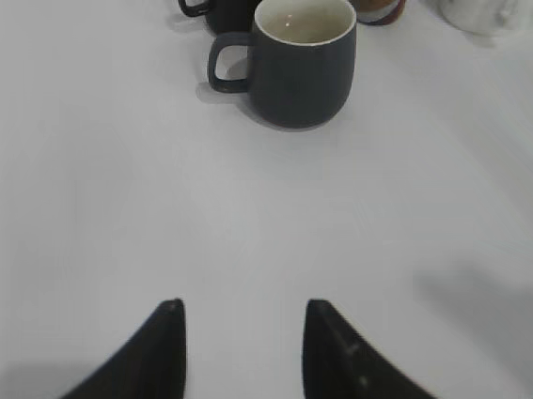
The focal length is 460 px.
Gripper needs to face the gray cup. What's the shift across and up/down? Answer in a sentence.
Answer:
Move 1.8 inches right and 2.2 inches up to align with the gray cup.
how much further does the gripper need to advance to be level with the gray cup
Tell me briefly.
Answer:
Estimated 10.2 inches.
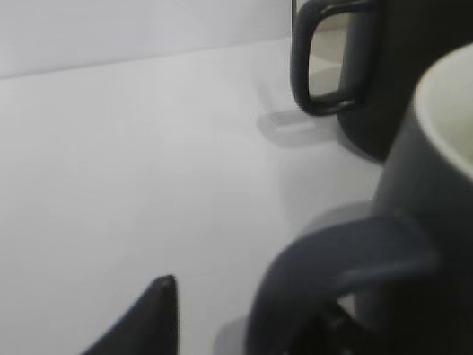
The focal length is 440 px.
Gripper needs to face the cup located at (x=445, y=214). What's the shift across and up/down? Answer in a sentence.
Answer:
Move 1.6 inches right and 1.6 inches up to align with the cup located at (x=445, y=214).
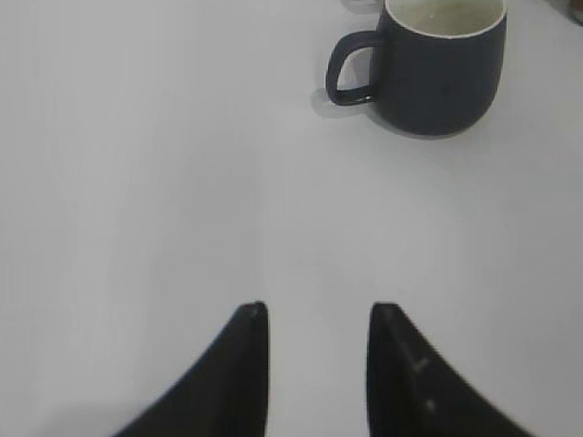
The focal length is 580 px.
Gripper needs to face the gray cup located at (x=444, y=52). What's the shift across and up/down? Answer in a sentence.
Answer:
Move 3.3 inches right and 1.1 inches up to align with the gray cup located at (x=444, y=52).
